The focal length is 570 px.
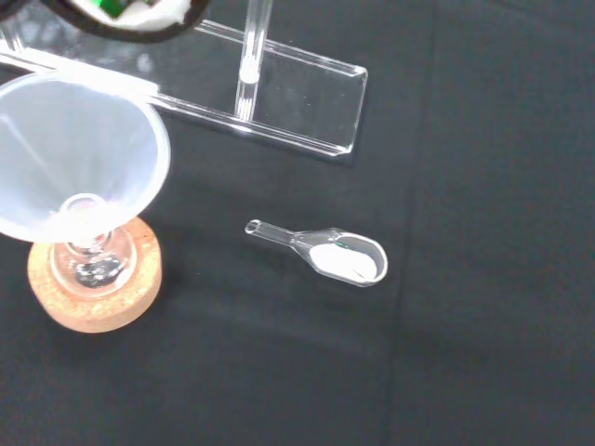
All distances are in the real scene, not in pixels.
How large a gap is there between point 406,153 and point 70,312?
29.9 centimetres

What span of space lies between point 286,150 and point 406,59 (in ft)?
0.551

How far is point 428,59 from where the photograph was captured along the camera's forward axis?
21.86 inches

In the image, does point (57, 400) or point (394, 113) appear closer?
point (57, 400)

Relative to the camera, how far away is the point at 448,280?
0.447m

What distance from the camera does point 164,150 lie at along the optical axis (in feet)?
0.897

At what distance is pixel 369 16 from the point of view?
0.566 meters

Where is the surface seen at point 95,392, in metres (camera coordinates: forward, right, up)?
(0.359, -0.128, -0.106)

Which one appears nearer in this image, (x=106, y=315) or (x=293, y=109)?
(x=106, y=315)

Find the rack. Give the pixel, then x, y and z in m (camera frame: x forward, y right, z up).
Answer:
(279, 101), at (0.494, -0.018, 0.107)

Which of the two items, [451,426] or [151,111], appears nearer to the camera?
[151,111]

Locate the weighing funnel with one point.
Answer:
(340,254)

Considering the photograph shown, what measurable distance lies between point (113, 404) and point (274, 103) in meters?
0.273

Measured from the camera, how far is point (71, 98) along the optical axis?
0.284 meters

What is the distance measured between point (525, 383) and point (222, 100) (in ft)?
1.070

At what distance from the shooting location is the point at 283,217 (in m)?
0.443

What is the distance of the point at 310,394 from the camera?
38.6cm

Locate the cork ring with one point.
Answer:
(92, 288)

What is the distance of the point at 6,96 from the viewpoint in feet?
0.889

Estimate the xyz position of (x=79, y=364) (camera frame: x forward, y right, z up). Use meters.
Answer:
(0.365, -0.140, -0.090)
